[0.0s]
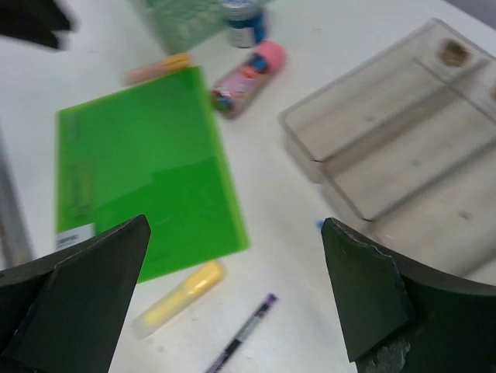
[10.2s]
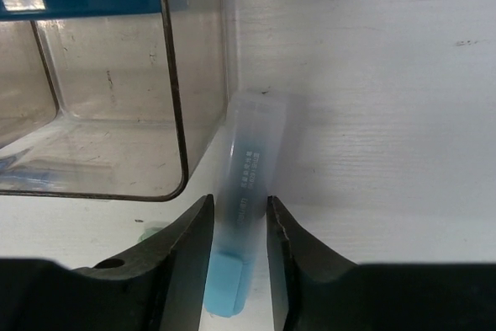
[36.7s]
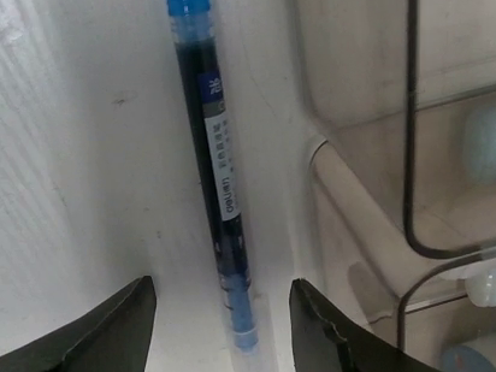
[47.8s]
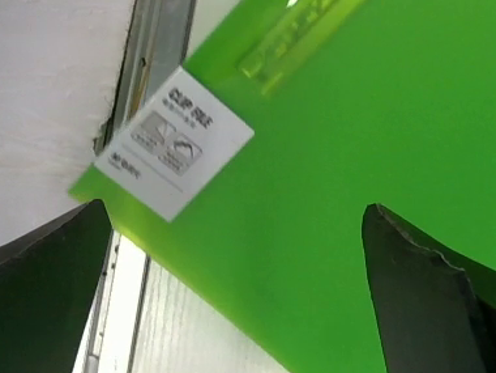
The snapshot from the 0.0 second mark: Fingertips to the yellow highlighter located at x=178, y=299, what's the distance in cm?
22.7
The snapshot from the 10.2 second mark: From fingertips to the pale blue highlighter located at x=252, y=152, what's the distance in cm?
2.5
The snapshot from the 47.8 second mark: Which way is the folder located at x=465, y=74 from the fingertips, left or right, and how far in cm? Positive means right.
+12.3
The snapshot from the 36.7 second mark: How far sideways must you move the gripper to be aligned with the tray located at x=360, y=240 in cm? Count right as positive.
+4.4
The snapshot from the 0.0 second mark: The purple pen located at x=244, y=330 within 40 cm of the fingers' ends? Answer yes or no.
Yes.
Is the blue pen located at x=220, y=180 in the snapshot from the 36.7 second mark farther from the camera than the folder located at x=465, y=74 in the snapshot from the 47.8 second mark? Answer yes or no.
No.
